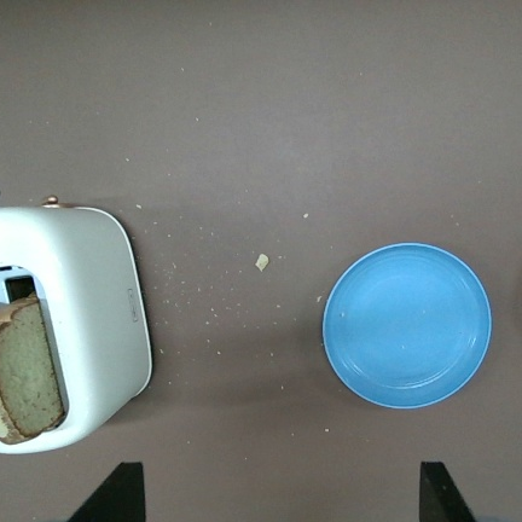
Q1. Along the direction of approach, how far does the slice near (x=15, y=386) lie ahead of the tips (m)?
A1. around 0.196m

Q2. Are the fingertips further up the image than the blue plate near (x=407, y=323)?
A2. no

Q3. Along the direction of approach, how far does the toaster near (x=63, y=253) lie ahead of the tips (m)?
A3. around 0.249m

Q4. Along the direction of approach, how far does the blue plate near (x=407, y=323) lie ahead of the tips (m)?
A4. around 0.402m

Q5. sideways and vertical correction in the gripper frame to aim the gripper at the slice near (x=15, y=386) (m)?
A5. 0.223m to the left and 0.026m down

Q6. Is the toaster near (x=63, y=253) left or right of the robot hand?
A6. left

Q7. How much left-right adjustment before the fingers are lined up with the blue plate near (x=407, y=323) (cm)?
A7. 12.3cm to the right

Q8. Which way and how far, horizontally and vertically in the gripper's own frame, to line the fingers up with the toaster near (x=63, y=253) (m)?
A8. 0.208m to the left and 0.077m up

